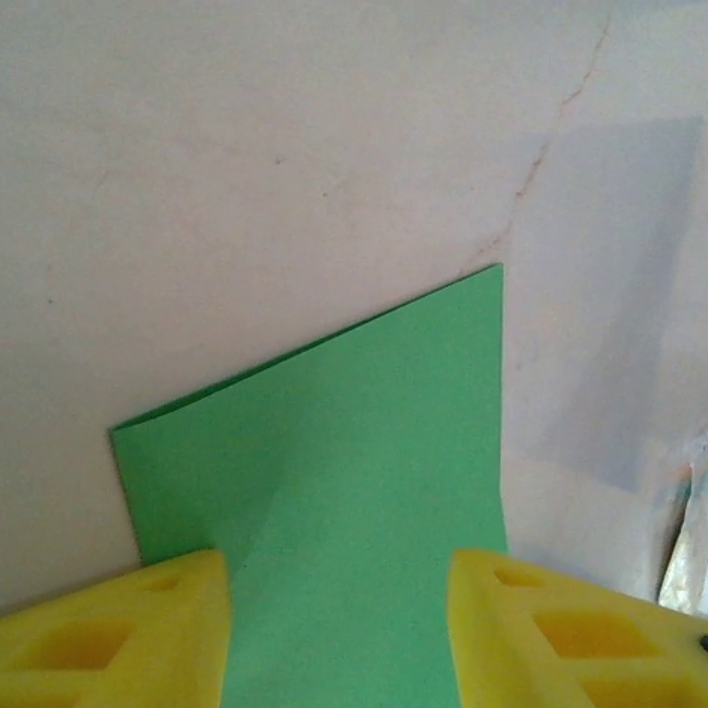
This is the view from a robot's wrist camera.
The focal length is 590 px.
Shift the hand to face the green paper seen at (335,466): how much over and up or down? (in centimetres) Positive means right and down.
(0.0, -0.6)

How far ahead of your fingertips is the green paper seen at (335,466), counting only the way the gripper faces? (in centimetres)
2.2

